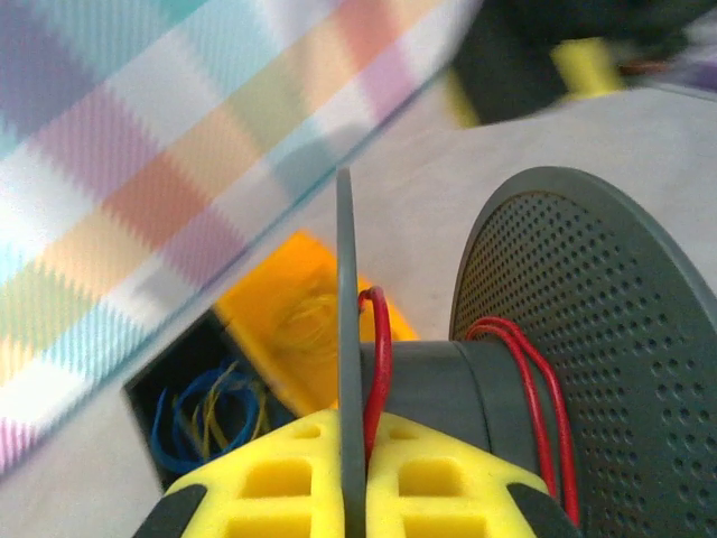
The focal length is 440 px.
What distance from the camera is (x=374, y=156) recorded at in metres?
0.611

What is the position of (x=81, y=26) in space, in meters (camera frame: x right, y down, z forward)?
(-0.240, -0.216, 0.386)

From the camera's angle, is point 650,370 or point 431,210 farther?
point 431,210

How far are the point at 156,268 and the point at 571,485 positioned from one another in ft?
1.746

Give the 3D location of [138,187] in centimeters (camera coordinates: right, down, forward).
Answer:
(-23.7, -9.2, 48.5)

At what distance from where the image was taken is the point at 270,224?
2.056 feet

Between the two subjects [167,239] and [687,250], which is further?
[167,239]

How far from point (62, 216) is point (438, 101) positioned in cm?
49.7

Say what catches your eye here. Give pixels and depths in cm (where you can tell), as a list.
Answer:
- thin red-orange wire [378, 364]
- dark grey round plastic spool [606, 370]: 10.4 cm

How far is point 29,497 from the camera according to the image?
49.6 cm

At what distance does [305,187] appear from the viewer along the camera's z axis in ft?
2.079

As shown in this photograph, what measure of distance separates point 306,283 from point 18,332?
0.320 metres

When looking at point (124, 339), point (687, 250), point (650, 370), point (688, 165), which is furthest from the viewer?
point (124, 339)

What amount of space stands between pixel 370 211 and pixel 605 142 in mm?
280

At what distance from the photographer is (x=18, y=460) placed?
55.0 centimetres

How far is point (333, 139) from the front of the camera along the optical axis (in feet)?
2.046

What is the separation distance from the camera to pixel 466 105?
21.8 cm

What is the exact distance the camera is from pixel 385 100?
65.0 centimetres
